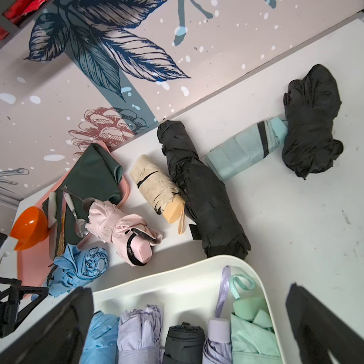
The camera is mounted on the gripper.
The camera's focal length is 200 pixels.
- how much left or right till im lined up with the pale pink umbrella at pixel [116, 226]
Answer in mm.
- left: 144 mm
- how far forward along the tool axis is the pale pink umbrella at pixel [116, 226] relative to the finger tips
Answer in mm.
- around 260 mm
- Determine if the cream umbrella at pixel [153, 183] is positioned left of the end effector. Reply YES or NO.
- YES
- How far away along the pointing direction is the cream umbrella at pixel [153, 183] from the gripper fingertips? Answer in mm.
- around 317 mm
